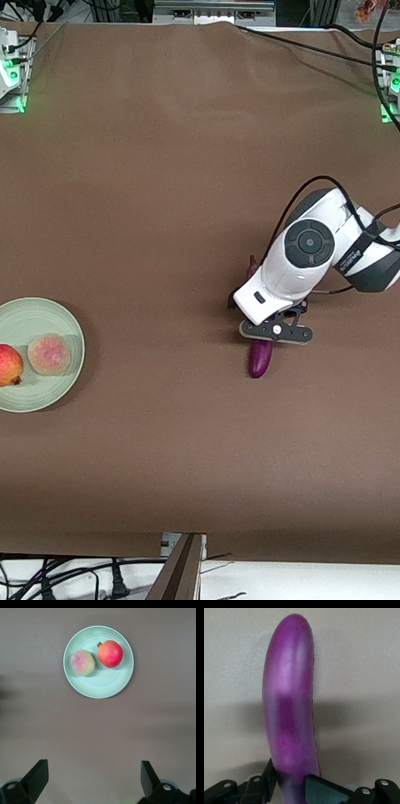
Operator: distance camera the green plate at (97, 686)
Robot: around 54.2 centimetres
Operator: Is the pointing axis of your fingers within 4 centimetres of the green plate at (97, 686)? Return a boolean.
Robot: false
